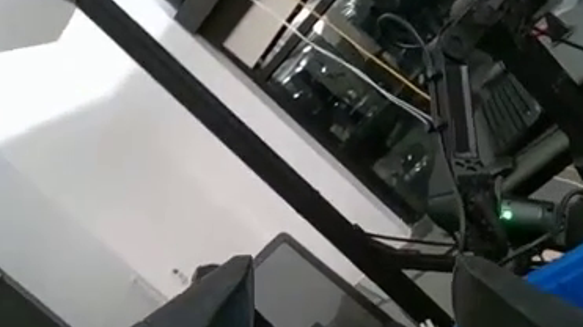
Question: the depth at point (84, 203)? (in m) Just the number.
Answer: 3.12

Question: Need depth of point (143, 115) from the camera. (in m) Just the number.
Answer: 3.42

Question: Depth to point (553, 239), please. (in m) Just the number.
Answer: 0.55

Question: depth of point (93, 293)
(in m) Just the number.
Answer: 3.12

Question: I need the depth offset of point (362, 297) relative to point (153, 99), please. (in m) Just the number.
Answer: -1.31

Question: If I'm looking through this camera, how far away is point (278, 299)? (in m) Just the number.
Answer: 2.02

